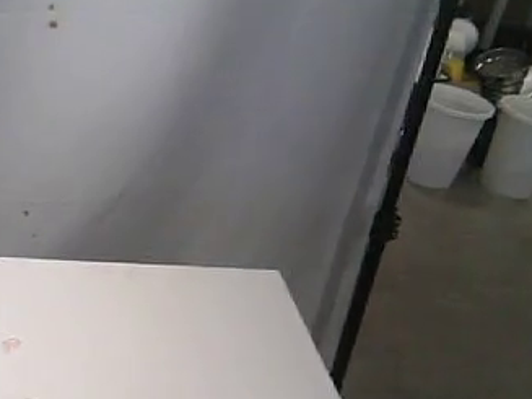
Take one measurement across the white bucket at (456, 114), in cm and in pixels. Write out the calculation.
Physical span ≈ 34.9 cm
Edge pixels: (436, 188), (466, 90)
Span in pixels = √((466 - 436)² + (188 - 90)²) = 102 px
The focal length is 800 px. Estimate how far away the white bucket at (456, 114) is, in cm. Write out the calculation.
Depth = focal length × physical span / span in pixels = 800 × 34.9 / 102 = 273.7 cm
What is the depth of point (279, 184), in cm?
109.2
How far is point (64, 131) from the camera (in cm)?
100.3
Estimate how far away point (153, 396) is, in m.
0.65
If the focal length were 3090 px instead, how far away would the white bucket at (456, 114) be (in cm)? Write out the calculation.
Depth = focal length × physical span / span in pixels = 3090 × 34.9 / 102 = 1057.3 cm
